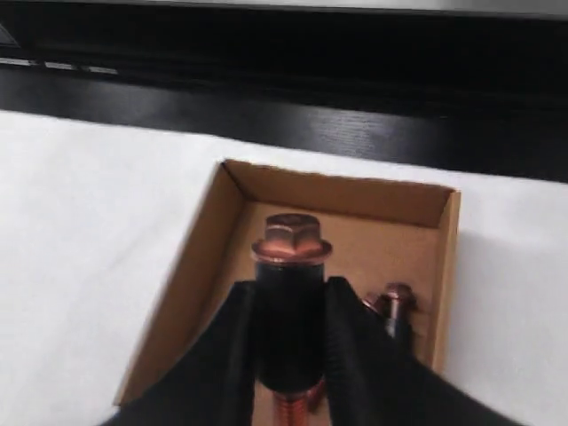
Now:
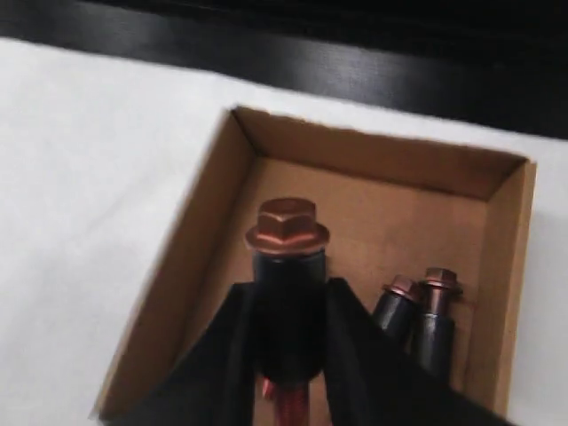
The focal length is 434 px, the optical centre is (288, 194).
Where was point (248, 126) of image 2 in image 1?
[236, 176]
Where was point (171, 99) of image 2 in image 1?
[174, 158]
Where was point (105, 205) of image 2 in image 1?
[119, 247]
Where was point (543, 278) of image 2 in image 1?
[482, 288]
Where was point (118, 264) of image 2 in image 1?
[131, 295]
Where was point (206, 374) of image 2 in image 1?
on the gripper
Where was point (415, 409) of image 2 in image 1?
on the gripper
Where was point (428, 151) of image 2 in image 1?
[377, 188]
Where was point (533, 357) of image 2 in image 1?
[477, 354]
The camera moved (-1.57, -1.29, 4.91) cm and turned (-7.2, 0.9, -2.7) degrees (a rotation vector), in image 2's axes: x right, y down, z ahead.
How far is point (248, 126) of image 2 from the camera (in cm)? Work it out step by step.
In image 1: (236, 176)
Lens distortion: small
Corrected for the turn = (236, 176) rotated by (7.2, -0.9, 2.7) degrees = (231, 118)
Shift in x = 231 − 248 = -17 px
Pixels from centre = 231 − 288 = -57 px
Depth = (focal length × move right − pixels from centre × move ahead) ÷ shift = (434 × (-1.57) − (-57) × 4.91) ÷ (-17) = (-681.38 − (-279.87)) ÷ (-17) = -401.51 ÷ (-17) = 23.6 cm
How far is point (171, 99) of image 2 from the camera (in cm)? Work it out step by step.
In image 1: (174, 158)
Lens distortion: small
Corrected for the turn = (174, 158) rotated by (7.2, -0.9, 2.7) degrees = (168, 96)
Shift in x = 168 − 171 = -3 px, too small to triangulate
Depth ≈ 28.1 cm
